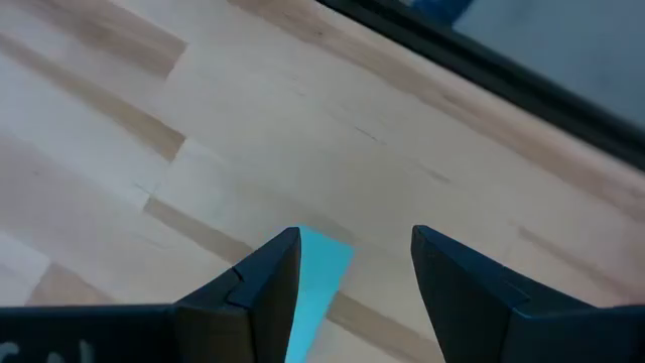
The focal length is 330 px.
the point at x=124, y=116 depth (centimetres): 17
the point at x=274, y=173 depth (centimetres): 17
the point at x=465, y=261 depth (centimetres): 8
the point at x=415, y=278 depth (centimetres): 17
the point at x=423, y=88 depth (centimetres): 17
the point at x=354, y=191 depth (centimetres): 17
